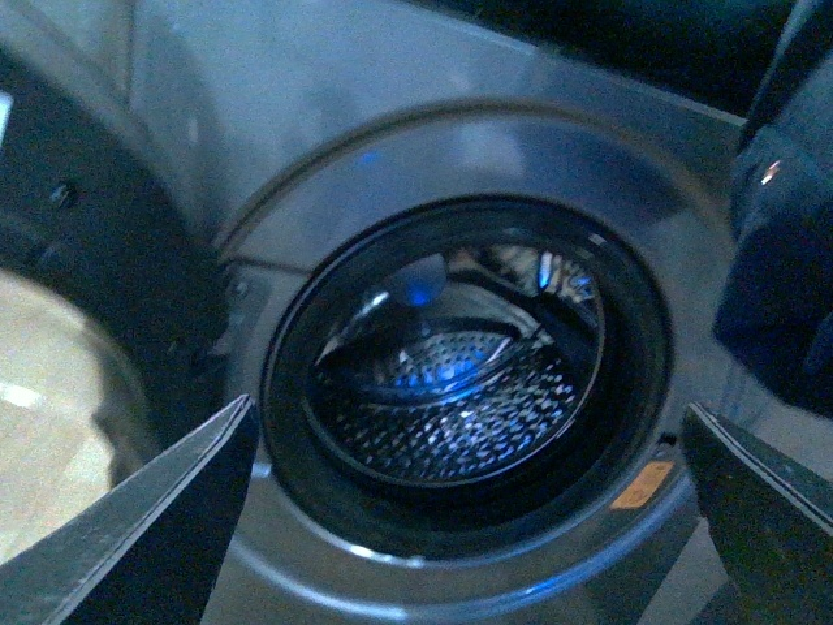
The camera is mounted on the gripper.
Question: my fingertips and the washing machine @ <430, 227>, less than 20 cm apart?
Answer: No

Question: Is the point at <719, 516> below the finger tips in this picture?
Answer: Yes

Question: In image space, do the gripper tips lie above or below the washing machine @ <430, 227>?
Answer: Below

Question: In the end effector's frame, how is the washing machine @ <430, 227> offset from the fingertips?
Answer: Right by 0.2 cm; down by 5.7 cm; forward by 27.2 cm

